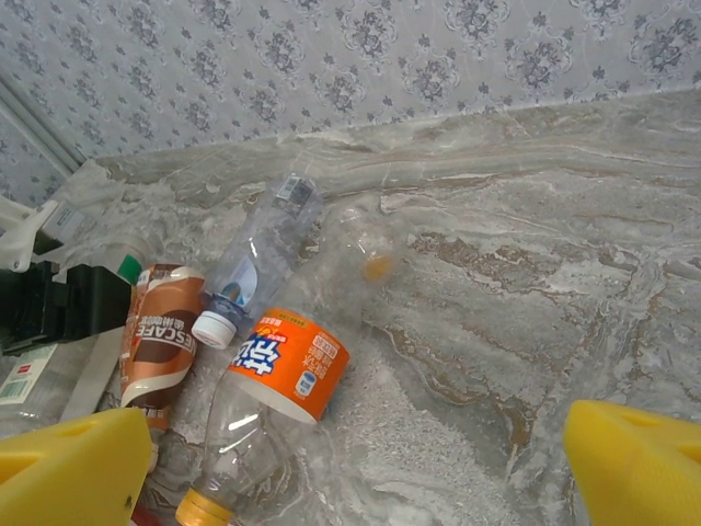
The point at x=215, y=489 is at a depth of 0.246 metres.
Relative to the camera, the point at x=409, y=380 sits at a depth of 0.301 metres.
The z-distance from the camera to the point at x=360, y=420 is 0.293 metres.
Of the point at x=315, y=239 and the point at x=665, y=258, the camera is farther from the point at x=315, y=239.
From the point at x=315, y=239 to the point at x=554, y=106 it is 0.289 metres.
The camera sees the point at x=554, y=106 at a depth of 0.450 metres.
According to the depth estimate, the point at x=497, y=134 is 0.450 metres from the camera.
